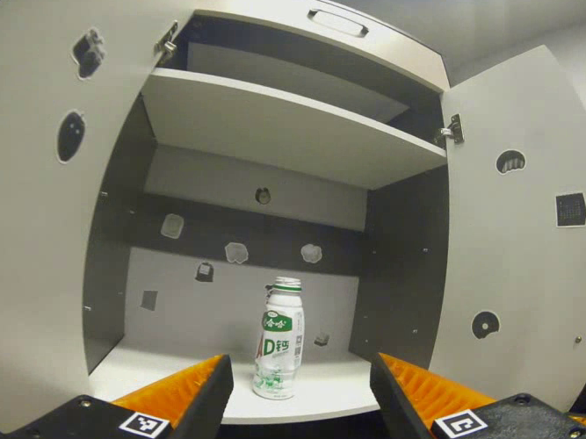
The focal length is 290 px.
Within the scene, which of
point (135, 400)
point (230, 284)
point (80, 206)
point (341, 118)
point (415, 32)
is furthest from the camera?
point (415, 32)

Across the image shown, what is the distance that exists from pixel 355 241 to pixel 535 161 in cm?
43.4

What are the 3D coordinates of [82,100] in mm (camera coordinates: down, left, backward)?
(-101, 158, -147)

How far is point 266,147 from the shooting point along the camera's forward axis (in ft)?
1.603

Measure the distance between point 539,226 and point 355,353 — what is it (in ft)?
1.600

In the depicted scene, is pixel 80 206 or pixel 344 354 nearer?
pixel 80 206

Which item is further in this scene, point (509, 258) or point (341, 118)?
point (341, 118)

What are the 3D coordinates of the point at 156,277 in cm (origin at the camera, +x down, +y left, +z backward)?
(12.3, 26.0, -48.0)

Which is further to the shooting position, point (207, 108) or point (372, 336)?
point (372, 336)

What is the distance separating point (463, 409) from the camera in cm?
7.0

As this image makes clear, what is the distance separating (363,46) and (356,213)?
1.344ft

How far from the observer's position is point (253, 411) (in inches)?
10.64

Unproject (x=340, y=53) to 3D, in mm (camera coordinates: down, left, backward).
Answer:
(-323, -78, -399)

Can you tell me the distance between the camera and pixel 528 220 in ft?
0.817

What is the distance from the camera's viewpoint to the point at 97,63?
14.2cm

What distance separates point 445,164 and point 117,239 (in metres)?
0.551

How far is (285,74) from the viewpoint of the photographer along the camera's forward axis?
0.478 metres

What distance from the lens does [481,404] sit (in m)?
0.070

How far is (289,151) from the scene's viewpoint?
1.627ft

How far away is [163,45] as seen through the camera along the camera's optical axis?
0.868ft

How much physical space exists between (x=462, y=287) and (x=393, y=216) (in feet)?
0.807

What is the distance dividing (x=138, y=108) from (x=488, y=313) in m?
0.562

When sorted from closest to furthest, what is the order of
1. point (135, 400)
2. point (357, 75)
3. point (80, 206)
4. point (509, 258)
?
point (135, 400) → point (80, 206) → point (509, 258) → point (357, 75)
